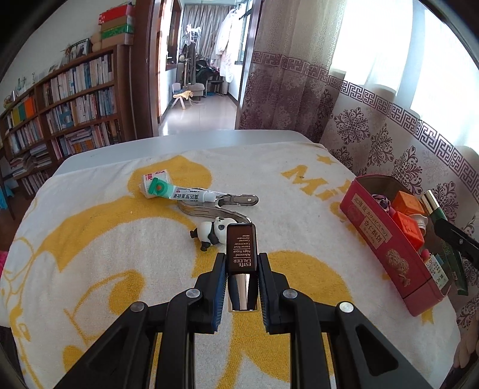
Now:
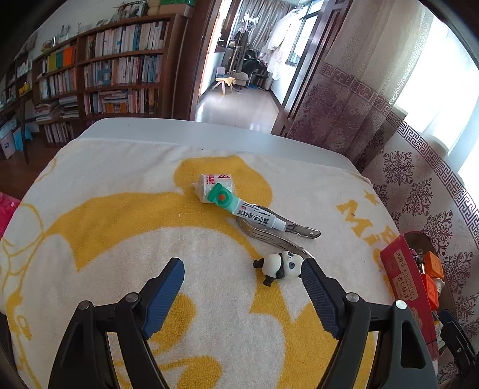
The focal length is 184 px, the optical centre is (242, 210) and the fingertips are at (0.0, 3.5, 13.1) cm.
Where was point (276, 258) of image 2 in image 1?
[207, 224]
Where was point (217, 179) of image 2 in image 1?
[154, 175]
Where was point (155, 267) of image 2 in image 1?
[114, 254]
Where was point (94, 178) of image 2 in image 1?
[68, 203]
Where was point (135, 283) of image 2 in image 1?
[100, 270]
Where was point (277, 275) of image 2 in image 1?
[209, 238]
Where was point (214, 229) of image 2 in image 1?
[159, 216]
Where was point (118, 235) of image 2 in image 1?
[87, 238]
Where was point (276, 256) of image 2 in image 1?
[207, 223]
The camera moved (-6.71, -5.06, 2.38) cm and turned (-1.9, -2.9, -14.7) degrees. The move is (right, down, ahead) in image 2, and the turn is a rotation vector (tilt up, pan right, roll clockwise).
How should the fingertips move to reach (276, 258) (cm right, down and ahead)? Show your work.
Match in image 1: (207, 224)
Lens distortion: small
Corrected for the turn = (207, 224) rotated by (1.9, 2.9, 14.7) degrees = (215, 210)
Parallax in x = 215 - 276 = -61 px
Pixels from centre = 215 - 242 = -27 px
Depth = (focal length * move right - pixels from centre * move ahead) / parallax = (184 * (-6.71) - (-27) * 2.38) / (-61) = (-1234.64 - (-64.26)) / (-61) = -1170.38 / (-61) = 19.2 cm
Right of the camera ~ 3.7 cm
Down from the camera ~ 5.1 cm
From the fingertips = (right, down, depth) - fingertips = (3.7, 5.1, 19.2) - (0.0, 3.5, 13.1) = (3.7, 1.6, 6.1) cm
Is that point where the fingertips would close? no
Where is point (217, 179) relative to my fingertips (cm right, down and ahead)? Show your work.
Match in image 1: (154, 175)
Lens distortion: too large to triangulate
Depth by eye ~ 22.5 cm
Right of the camera = (x - centre x) * depth / focal length = (217 - 242) * 22.5 / 184 = -3.1 cm
Down from the camera = (y - centre y) * depth / focal length = (179 - 210) * 22.5 / 184 = -3.8 cm
From the fingertips = (right, down, depth) - fingertips = (-3.1, -3.8, 22.5) - (0.0, 3.5, 13.1) = (-3.1, -7.3, 9.4) cm
Is that point where the fingertips would close? no
